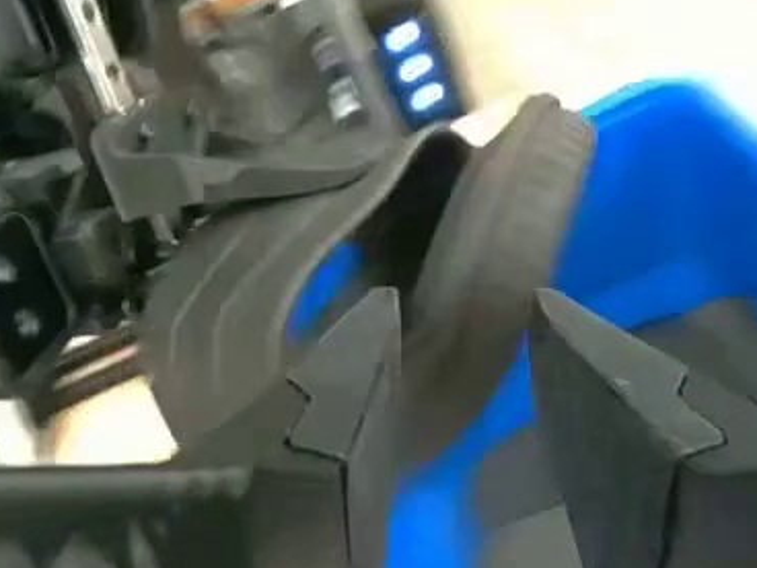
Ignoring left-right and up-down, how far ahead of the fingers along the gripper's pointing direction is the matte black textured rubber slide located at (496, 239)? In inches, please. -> Approximately 1.6 in.
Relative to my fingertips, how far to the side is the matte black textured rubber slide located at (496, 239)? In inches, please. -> Right 0.3 in.
